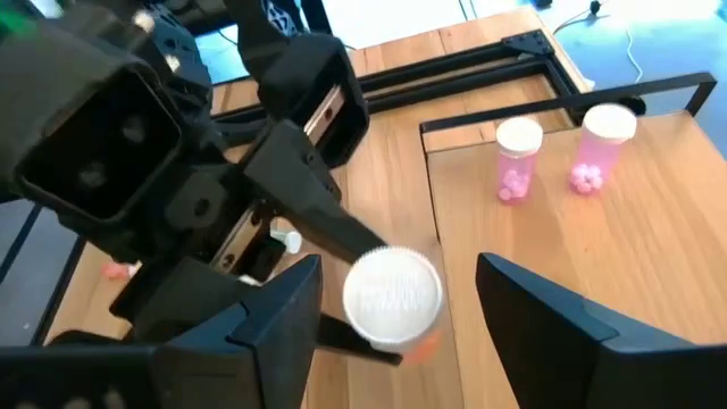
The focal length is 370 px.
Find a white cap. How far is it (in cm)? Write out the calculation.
Pixel: (393, 297)
Endpoints: (356, 260), (428, 331)
Size in pixels = sqrt((428 - 356)**2 + (331 - 260)**2) = 101 px
Real size ~ 2.9 cm
Depth = focal length * real size / size in pixels = 370 * 2.9 / 101 = 10.6 cm
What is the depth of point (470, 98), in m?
0.54
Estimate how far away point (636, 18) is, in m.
1.80
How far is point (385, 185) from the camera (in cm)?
48.7
